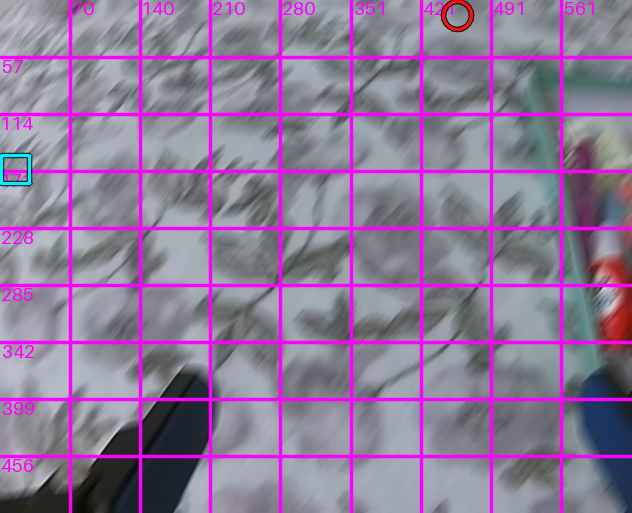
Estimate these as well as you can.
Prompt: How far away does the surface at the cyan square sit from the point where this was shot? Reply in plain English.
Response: I'd say 39.2 cm.

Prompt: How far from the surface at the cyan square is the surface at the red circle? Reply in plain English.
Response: The distance is about 44.6 cm.

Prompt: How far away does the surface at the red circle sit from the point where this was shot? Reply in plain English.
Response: About 42.9 cm from the camera.

